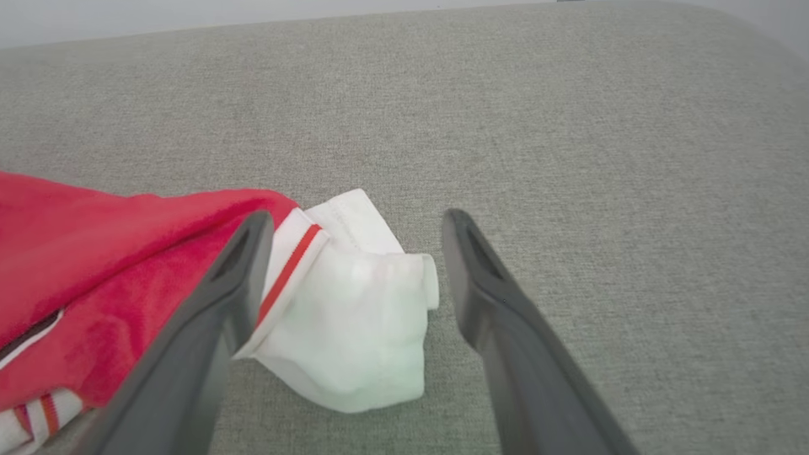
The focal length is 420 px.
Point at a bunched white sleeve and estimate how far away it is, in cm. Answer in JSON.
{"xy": [357, 329], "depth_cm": 15.0}
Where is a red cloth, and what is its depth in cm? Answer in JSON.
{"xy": [104, 329], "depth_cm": 13.3}
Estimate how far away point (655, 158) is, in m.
0.227
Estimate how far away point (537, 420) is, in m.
0.060
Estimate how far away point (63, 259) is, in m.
0.146
